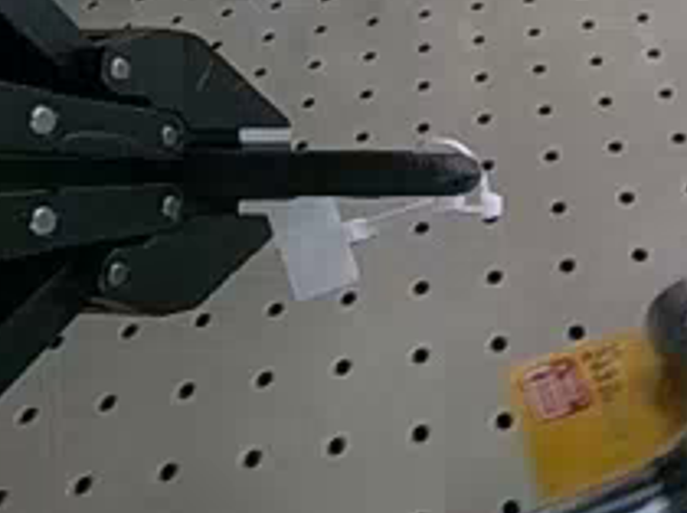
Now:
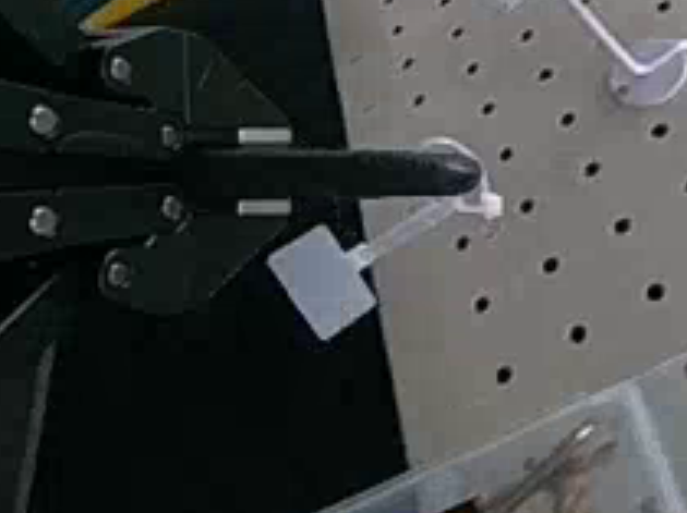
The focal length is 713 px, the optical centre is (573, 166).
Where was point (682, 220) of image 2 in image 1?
[101, 357]
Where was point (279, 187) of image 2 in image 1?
on the gripper
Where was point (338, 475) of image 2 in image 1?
out of view
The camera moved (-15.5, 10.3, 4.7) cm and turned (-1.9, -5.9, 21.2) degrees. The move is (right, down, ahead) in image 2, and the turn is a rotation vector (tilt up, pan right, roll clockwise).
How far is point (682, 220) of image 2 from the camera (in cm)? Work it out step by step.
In image 1: (101, 357)
Lens distortion: small
Corrected for the turn = (101, 357) rotated by (1.9, 5.9, -21.2) degrees = (291, 457)
Disparity in x = 291 - 682 = -391 px
Pixels from centre = 291 - 573 = -282 px
Depth = (focal length * move right - pixels from centre * move ahead) / disparity = (713 * (-15.5) - (-282) * 4.7) / (-391) = (-11051.5 - (-1325.4)) / (-391) = -9726.1 / (-391) = 24.9 cm
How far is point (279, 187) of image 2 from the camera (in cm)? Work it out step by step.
In image 1: it moves with the camera, so can't triangulate
Estimated depth ~ 13.3 cm
